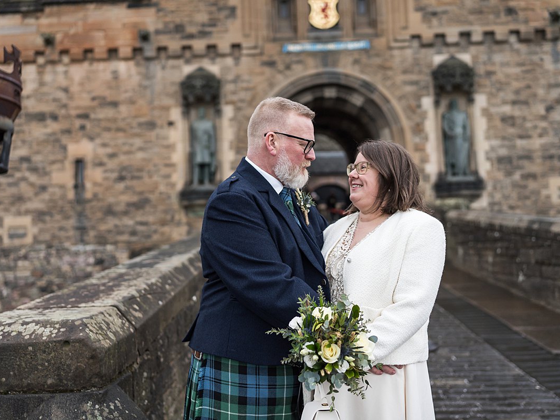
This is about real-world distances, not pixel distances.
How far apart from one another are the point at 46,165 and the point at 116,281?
9.75m

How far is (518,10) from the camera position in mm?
11114

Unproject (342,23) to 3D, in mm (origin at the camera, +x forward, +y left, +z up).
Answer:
(11239, -1356, 4008)

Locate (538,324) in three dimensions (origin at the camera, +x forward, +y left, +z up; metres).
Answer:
(4.94, -2.44, -1.08)

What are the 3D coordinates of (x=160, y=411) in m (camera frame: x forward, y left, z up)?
(2.45, 0.56, -0.95)

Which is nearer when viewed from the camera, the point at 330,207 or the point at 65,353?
the point at 65,353

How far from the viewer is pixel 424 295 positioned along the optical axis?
164 centimetres

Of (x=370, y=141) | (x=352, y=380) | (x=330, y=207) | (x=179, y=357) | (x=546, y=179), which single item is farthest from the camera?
(x=330, y=207)

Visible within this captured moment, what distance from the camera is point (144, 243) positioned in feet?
36.8

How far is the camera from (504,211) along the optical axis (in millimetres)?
11018

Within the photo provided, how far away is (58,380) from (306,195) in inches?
44.2

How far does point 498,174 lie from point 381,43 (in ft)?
12.3

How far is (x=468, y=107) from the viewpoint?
11.1m

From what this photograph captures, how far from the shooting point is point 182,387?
3.03 metres

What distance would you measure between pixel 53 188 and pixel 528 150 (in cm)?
1024

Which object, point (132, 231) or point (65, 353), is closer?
point (65, 353)

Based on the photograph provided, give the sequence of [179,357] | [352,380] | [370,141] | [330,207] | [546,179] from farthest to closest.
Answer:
1. [330,207]
2. [546,179]
3. [179,357]
4. [370,141]
5. [352,380]

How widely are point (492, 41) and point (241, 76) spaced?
17.7ft

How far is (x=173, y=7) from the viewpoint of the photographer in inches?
444

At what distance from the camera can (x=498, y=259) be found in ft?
23.4

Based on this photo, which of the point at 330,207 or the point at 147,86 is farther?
the point at 330,207

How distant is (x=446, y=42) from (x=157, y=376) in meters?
10.5

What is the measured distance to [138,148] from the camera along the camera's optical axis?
443 inches
